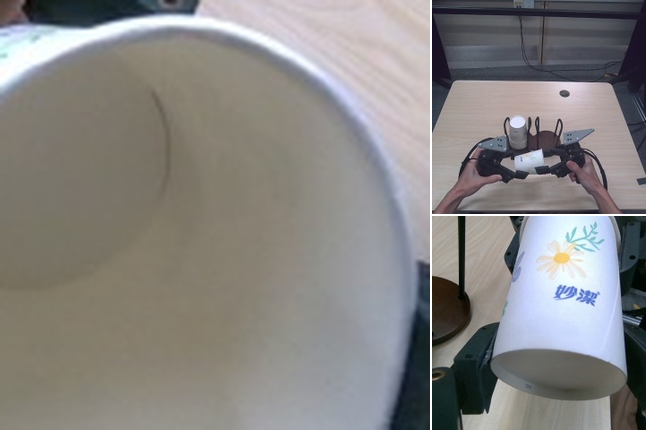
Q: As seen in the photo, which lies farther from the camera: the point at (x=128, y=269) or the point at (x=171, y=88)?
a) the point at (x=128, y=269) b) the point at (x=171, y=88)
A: a) the point at (x=128, y=269)
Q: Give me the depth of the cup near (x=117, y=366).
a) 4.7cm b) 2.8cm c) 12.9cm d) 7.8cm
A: c) 12.9cm
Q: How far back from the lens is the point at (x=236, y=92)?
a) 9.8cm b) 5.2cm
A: a) 9.8cm
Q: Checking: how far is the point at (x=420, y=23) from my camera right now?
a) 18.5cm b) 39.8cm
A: b) 39.8cm
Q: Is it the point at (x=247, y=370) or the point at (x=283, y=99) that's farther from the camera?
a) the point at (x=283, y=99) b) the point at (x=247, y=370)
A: b) the point at (x=247, y=370)
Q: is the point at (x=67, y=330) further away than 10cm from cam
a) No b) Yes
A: b) Yes
